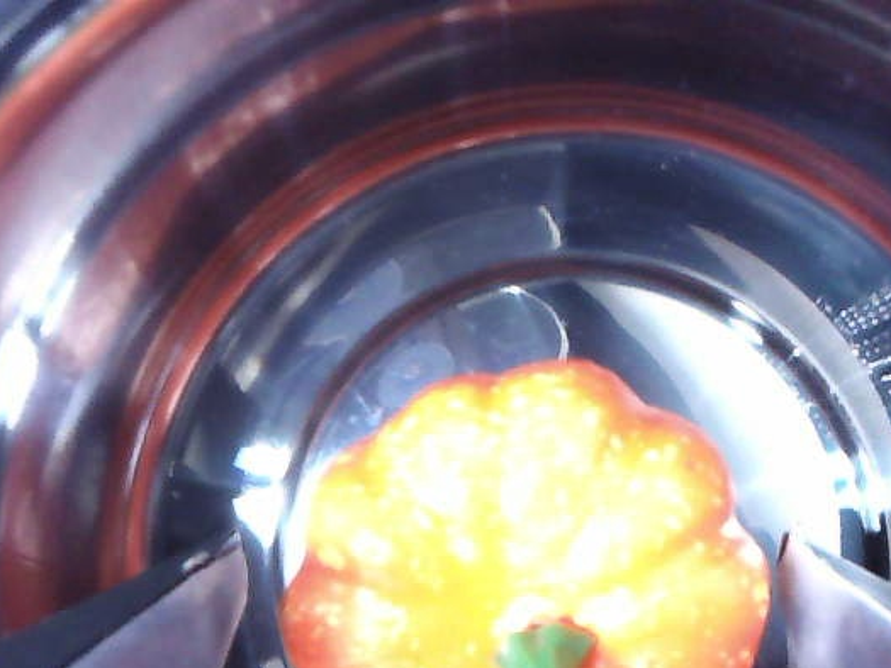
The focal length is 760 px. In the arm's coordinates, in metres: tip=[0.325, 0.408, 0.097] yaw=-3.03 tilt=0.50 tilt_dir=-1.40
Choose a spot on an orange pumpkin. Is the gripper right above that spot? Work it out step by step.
Orange pumpkin: pixel (516, 475)
Where the gripper would land: (513, 552)
Error right in the picture ≈ 0.000 m
Error up in the picture ≈ 0.012 m
Picture right, in the arm's axes = (cos(yaw), sin(yaw)) = (cos(-3.03), sin(-3.03)) = (-0.994, -0.111)
Picture up, in the arm's axes = (-sin(yaw), cos(yaw)) = (0.111, -0.994)
Move = error right · picture right + error up · picture up = 0.000 · (-0.994, -0.111) + 0.012 · (0.111, -0.994) = (0.001, -0.012) m
Goal = tip + move = (0.325, 0.408) + (0.001, -0.012) = (0.326, 0.396) m
Distance to move = √(0.001² + (-0.012)²) = 0.012 m
Lined up (within 0.02 m)? 0.012 < 0.02, so yes
